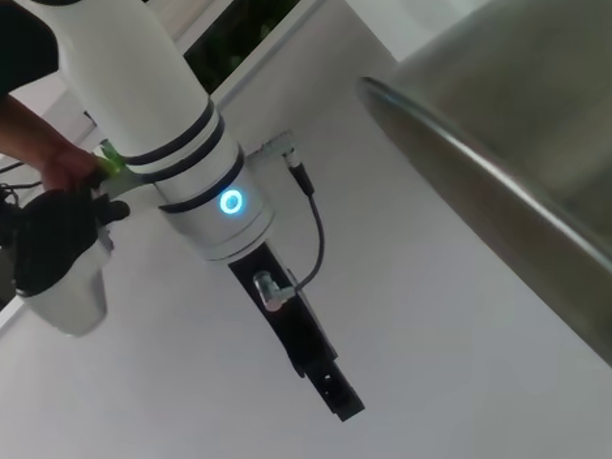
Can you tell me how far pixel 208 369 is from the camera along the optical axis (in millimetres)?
788

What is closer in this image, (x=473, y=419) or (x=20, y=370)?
(x=473, y=419)

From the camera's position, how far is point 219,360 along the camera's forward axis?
0.786 meters

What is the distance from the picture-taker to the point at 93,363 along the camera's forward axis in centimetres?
89.6

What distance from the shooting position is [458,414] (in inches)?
24.00

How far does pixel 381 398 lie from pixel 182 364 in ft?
0.810

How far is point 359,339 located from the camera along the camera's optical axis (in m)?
0.702

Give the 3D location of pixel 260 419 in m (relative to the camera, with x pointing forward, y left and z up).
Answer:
(0.714, 0.041, -0.170)

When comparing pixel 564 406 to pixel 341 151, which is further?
pixel 341 151

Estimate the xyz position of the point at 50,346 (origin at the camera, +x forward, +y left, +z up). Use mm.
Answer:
(960, 308, -141)

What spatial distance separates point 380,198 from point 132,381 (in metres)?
0.325

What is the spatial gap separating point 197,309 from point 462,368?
1.068 ft

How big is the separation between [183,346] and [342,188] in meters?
0.234

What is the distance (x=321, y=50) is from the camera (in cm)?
100.3

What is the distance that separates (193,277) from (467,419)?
1.266ft

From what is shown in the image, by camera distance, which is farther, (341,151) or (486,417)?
(341,151)

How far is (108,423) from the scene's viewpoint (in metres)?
0.823

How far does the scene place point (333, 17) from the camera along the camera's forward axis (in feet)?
3.381

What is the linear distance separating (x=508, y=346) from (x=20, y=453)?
55.6 cm

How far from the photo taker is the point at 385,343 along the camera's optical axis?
684mm

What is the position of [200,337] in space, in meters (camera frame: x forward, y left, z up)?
(0.822, 0.109, -0.112)
